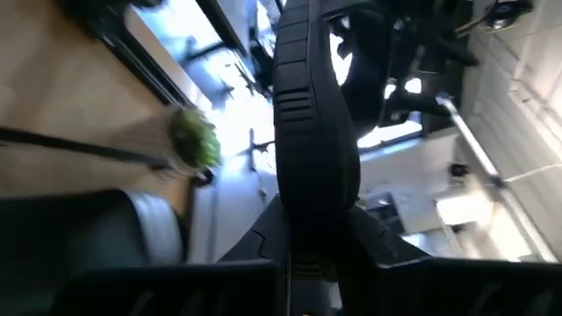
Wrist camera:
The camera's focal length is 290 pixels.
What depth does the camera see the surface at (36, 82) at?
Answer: The surface at (36, 82) sits about 0.420 m away.
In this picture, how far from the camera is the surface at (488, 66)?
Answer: It's 3.694 m away.
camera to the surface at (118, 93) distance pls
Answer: That's 0.576 m.
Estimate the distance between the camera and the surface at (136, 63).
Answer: Maybe 0.640 m.
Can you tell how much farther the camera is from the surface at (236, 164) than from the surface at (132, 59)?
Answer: It's 2.693 m deeper.
